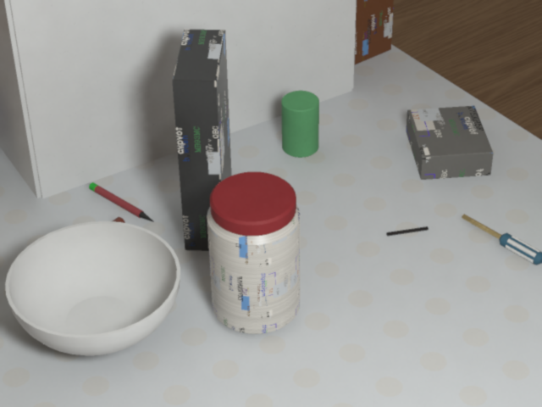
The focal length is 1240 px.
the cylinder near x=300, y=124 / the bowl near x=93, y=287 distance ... 10.8 inches.
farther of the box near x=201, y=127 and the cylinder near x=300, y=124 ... The cylinder.
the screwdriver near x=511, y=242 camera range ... 44.6 inches.
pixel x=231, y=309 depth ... 41.1 inches.
